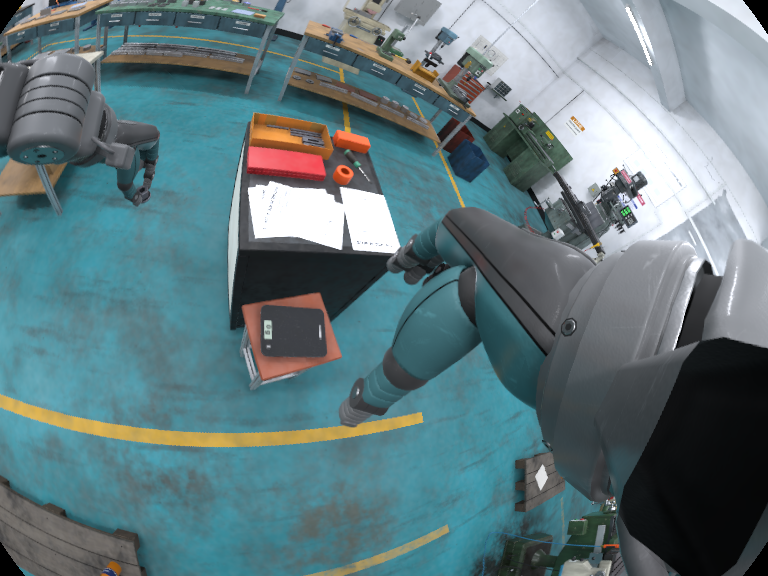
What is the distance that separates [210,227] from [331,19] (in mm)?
4725

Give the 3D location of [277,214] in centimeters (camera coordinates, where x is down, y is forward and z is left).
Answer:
(-23.8, 83.2, 34.5)

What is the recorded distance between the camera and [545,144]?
4.336 metres

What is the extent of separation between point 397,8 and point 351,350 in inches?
212.74

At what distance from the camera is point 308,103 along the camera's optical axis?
8.496 feet

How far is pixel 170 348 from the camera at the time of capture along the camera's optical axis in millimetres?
1093

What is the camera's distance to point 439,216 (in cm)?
282.1

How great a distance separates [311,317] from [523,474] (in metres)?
2.436

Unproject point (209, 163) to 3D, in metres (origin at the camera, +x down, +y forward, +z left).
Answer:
(-0.926, 1.636, 1.298)

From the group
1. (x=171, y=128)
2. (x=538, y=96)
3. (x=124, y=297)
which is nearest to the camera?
(x=124, y=297)

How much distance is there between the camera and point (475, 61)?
236.6 centimetres

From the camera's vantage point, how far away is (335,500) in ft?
3.870

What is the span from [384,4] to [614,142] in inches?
195.97

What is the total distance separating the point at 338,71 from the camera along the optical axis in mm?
3433

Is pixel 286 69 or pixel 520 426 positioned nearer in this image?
pixel 520 426

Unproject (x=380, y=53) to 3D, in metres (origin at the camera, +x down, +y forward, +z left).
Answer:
(-2.442, 2.165, 0.036)

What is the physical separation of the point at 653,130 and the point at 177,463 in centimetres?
724.9

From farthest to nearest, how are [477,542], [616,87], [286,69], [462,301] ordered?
[616,87]
[286,69]
[477,542]
[462,301]

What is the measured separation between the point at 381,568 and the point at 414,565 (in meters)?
0.251

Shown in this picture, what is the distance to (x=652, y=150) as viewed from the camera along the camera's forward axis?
2844 millimetres

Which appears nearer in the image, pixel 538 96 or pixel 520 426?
pixel 520 426

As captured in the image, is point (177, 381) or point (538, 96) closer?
point (177, 381)

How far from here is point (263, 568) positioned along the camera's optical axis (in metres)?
0.789
